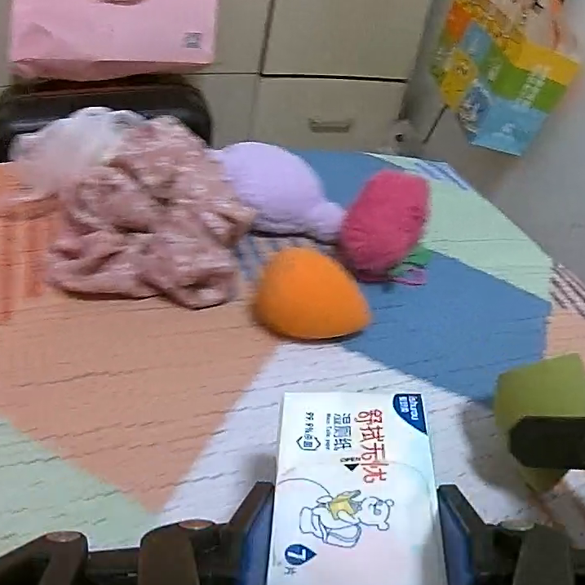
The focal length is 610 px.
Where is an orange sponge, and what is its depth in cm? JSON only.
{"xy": [312, 299], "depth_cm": 27.2}
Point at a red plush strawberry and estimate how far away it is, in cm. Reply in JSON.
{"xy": [385, 219], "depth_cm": 30.9}
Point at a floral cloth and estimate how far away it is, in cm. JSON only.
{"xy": [148, 226], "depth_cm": 28.4}
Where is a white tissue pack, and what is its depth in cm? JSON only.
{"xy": [355, 505], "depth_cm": 14.3}
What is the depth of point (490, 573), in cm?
10.5
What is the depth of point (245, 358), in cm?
26.9
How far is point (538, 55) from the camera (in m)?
0.782
